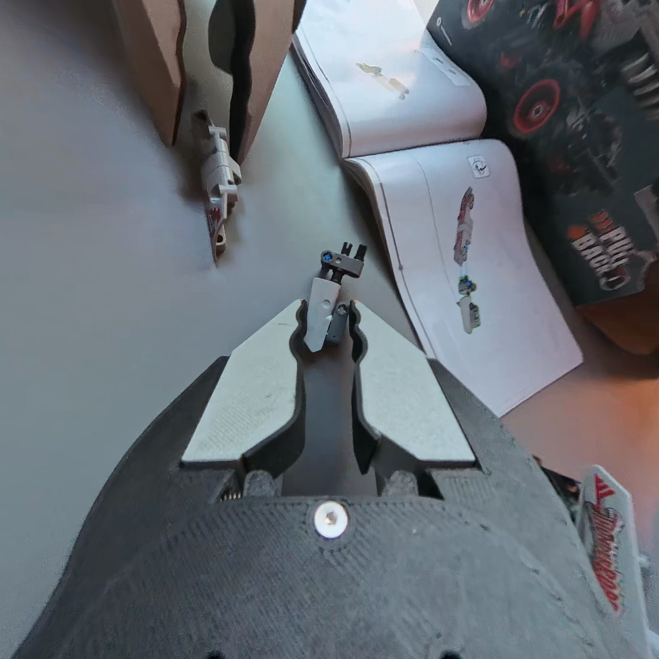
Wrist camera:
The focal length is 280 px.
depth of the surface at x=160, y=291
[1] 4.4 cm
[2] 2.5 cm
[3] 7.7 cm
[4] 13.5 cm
4
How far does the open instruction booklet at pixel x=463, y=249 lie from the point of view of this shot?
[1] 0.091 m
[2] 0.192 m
2
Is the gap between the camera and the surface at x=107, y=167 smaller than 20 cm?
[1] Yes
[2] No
1
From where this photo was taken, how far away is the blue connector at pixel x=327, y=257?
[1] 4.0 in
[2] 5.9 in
2
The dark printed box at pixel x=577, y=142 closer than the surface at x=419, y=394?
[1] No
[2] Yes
1
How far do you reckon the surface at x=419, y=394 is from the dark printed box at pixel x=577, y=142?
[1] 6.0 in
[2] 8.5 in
2
